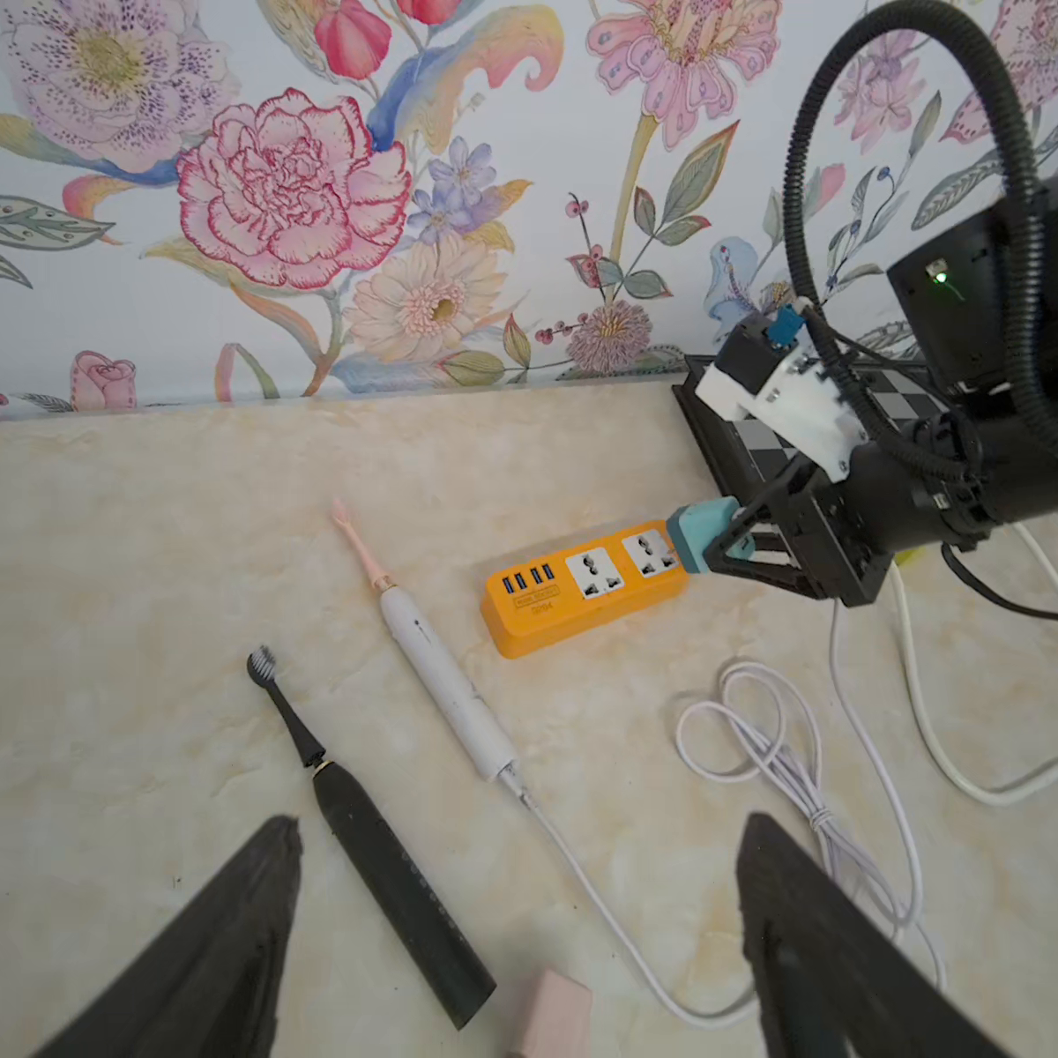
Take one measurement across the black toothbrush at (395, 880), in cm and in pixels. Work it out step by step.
Real span ≈ 21.4 cm
Opposite edges: (250, 655), (478, 1009)
Span in pixels = √((478 − 250)² + (1009 − 655)²) = 421 px
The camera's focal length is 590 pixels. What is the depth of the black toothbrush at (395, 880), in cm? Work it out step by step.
Distance = focal length × real span / span in pixels = 590 × 21.4 / 421 = 30.0 cm
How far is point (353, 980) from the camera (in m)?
0.290
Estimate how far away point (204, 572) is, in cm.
39.9
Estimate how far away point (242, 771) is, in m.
0.334
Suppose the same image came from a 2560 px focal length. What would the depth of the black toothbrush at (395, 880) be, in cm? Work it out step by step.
Distance = focal length × real span / span in pixels = 2560 × 21.4 / 421 = 130.1 cm
